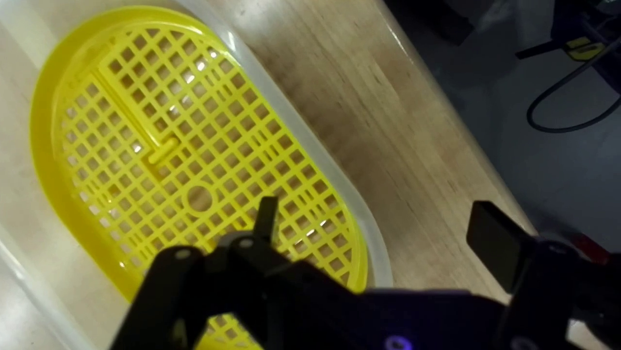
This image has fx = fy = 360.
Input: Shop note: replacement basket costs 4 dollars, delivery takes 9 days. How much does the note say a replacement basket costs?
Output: It costs 4 dollars.
Input: Distance of the yellow tray at pixel x=42, y=127 relative to the spot at pixel x=60, y=273? Report lengths in millimeters.
Output: 117 millimetres.
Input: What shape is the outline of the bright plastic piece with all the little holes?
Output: A long rounded oval
Input: camera to the yellow tray at pixel x=42, y=127 distance pls
Report lengths in millimeters.
Output: 222 millimetres.
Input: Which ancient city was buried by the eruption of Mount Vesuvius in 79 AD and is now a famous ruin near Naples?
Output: That city was Pompeii.
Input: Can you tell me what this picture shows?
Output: A black gripper is held over a yellow plastic tray with a grid of holes, sitting on a light wooden surface.
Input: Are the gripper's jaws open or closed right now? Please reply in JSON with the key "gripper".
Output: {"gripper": "open"}
